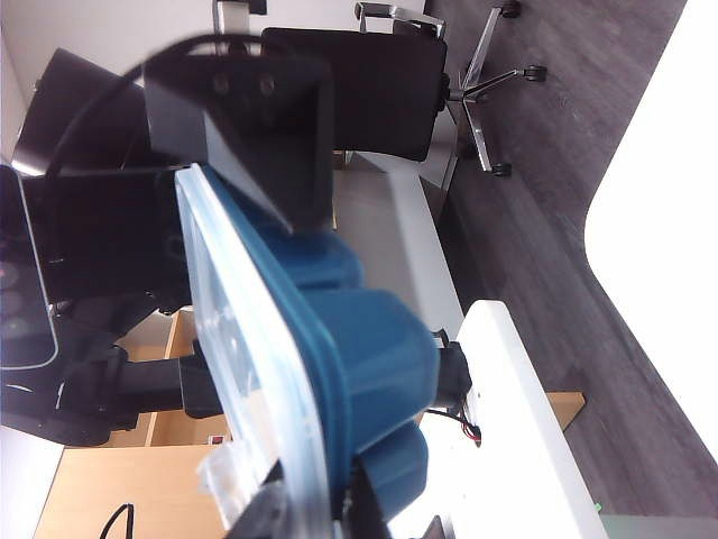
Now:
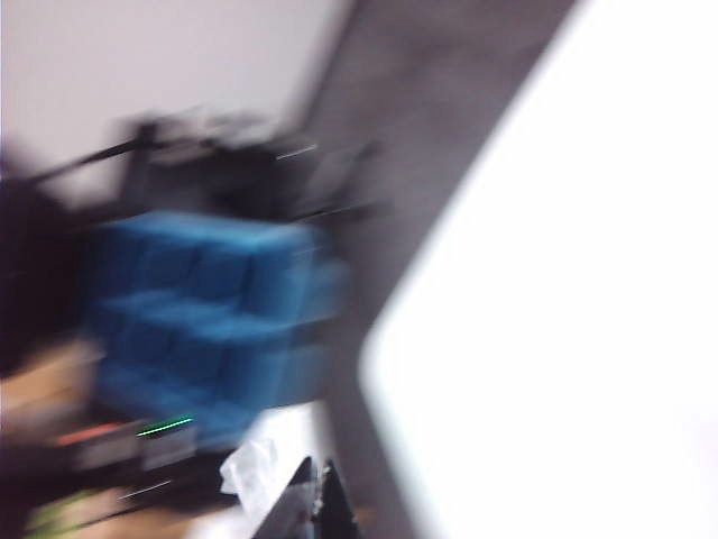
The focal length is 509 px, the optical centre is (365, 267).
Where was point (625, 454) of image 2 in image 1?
out of view
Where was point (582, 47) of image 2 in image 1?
out of view
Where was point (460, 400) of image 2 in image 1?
[698, 292]
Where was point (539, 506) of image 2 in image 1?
out of view
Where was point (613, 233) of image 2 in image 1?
out of view
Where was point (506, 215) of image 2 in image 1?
out of view
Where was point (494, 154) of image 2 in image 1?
out of view
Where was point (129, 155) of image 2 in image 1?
moved
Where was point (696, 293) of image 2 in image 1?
out of view
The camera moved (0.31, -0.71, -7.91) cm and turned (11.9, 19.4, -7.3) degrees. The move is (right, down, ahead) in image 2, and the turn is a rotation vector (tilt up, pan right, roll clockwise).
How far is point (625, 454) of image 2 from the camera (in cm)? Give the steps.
In image 1: out of view, so can't triangulate
Depth by eye ≈ 31.3 cm
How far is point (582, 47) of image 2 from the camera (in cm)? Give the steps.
In image 1: out of view, so can't triangulate
Depth by eye ≈ 43.0 cm
